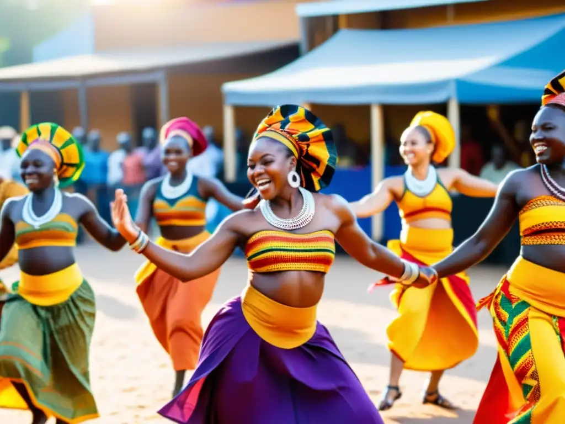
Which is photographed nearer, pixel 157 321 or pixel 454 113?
pixel 157 321

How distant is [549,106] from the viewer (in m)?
4.72

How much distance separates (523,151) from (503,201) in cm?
1279

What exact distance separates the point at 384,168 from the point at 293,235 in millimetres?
11289

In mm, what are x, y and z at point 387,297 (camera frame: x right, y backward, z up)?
(1236, -11750, -1014)

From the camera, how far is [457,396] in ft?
23.6

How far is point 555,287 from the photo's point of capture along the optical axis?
4.56 metres

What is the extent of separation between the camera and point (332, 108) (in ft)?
73.3

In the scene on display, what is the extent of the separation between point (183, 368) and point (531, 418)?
325 centimetres

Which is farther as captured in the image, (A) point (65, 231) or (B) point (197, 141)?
(B) point (197, 141)

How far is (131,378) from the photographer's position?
7.93m

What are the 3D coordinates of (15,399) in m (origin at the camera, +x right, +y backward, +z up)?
(-1.63, -6.06, -1.15)

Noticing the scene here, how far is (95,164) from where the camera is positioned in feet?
60.7

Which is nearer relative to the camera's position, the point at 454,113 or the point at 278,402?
the point at 278,402

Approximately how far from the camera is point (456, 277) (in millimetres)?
7023

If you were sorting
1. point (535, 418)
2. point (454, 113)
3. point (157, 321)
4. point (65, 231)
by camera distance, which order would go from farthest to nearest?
point (454, 113), point (157, 321), point (65, 231), point (535, 418)

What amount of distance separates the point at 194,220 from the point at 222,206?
8495mm

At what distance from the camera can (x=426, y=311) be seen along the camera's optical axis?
6867mm

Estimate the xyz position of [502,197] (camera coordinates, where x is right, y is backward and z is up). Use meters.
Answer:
(1.07, -4.81, 0.07)

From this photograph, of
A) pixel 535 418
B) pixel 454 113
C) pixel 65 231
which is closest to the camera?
pixel 535 418

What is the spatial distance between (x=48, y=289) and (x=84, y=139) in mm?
14598

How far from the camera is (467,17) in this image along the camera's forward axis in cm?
1783

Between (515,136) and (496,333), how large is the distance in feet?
44.4
